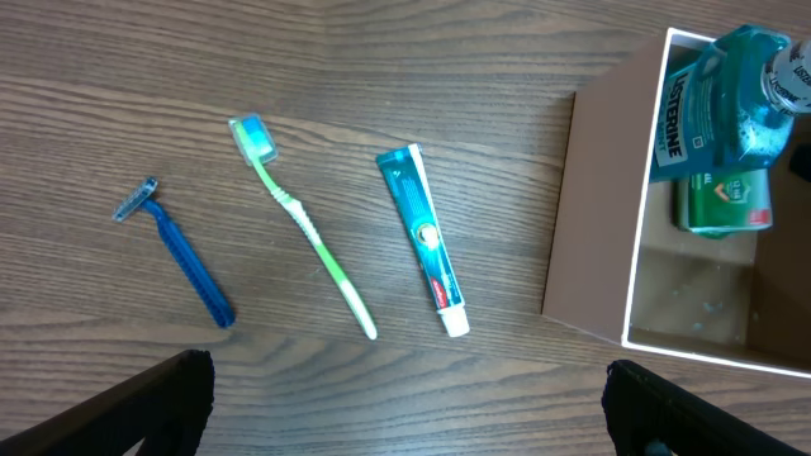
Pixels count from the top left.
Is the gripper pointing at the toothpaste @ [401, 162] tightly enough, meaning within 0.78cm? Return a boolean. false
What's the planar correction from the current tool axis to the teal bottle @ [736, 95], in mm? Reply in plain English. The sideways and vertical offset from the gripper's axis to the teal bottle @ [736, 95] is 166mm right and 43mm up.
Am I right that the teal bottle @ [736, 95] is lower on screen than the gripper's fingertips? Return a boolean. False.
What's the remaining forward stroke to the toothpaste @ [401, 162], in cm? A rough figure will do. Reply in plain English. The approach depth from the fingertips to the toothpaste @ [401, 162] is about 23cm.
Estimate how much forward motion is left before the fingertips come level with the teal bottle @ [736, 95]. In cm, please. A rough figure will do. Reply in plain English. Along where the gripper points, the separation between its tips and the teal bottle @ [736, 95] is 14cm.
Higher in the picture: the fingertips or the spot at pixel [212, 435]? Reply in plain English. In the picture, the fingertips appear higher than the spot at pixel [212, 435].
